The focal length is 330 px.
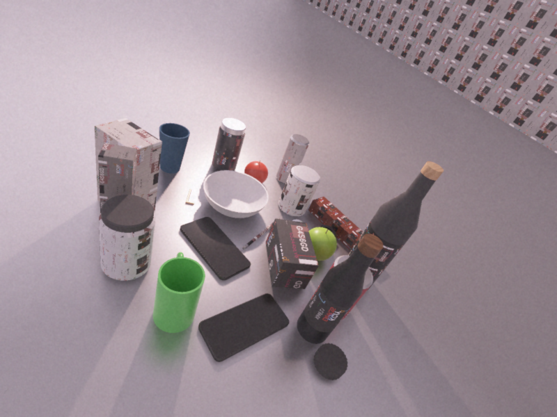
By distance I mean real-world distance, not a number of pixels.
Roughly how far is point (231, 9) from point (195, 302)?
2617 mm

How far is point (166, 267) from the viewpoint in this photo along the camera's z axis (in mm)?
484

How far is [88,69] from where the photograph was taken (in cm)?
107.0

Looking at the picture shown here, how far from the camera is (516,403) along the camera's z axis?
0.60m

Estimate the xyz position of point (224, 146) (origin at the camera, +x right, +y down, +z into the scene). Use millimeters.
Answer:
(-134, -153, 817)

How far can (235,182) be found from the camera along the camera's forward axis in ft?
2.66

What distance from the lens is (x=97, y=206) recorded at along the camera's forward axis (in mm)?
652

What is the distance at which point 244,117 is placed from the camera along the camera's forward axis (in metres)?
1.16

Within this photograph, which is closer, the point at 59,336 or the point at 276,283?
the point at 59,336

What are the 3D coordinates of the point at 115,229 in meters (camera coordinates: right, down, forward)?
(-0.235, 0.030, 0.473)

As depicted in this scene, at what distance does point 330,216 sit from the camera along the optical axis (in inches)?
31.77

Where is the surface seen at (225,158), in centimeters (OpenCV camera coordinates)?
(-13.6, -12.7, 83.7)

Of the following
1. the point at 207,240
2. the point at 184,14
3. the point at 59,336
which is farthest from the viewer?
the point at 184,14

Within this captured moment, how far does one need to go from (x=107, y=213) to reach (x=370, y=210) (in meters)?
0.70

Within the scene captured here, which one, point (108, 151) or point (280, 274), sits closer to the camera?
point (108, 151)

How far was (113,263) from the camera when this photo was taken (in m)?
0.52

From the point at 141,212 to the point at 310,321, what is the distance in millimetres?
322

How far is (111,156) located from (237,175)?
0.35 meters

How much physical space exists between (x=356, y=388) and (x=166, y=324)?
1.053ft

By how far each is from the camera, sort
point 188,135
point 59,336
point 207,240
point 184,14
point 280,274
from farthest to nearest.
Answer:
point 184,14, point 188,135, point 207,240, point 280,274, point 59,336

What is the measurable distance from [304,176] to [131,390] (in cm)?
52.2

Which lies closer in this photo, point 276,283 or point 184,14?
point 276,283

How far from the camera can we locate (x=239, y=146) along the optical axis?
830 millimetres
